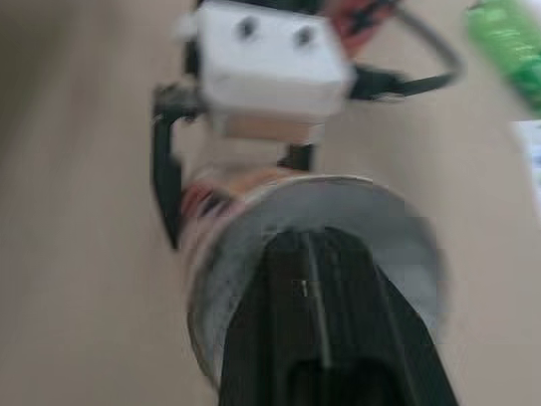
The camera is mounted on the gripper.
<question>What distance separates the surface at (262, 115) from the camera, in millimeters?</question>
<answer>Approx. 132 mm.</answer>
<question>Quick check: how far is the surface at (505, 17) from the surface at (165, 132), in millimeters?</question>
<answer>Approx. 490 mm.</answer>
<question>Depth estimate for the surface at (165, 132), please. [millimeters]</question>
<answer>Approx. 182 mm.</answer>
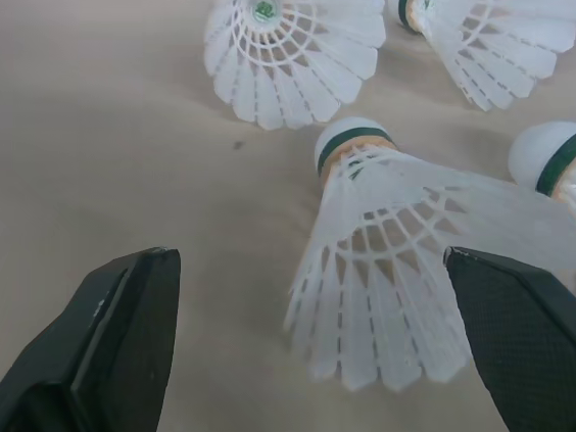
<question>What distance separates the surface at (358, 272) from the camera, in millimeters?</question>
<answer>Approx. 111 mm.</answer>
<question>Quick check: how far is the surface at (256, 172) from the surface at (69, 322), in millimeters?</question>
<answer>Approx. 98 mm.</answer>
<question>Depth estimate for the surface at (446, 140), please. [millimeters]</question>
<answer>Approx. 160 mm.</answer>
